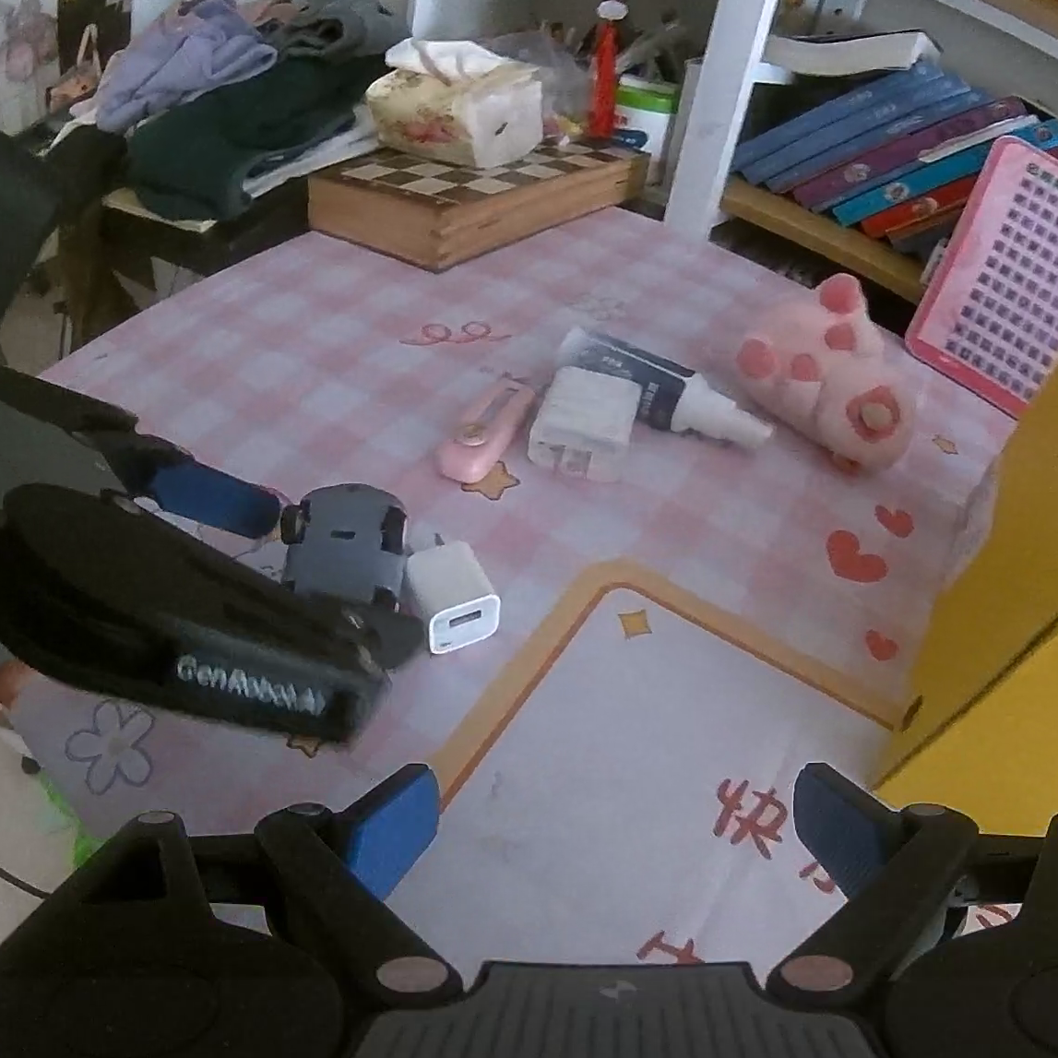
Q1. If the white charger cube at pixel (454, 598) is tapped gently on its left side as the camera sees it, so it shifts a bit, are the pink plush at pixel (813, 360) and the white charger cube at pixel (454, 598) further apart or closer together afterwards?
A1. closer together

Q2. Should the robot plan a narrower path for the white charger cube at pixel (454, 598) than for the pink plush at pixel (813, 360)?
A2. yes

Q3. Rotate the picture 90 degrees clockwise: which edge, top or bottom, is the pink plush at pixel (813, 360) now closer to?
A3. bottom

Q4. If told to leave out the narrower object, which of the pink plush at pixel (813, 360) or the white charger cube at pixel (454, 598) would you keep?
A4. the pink plush

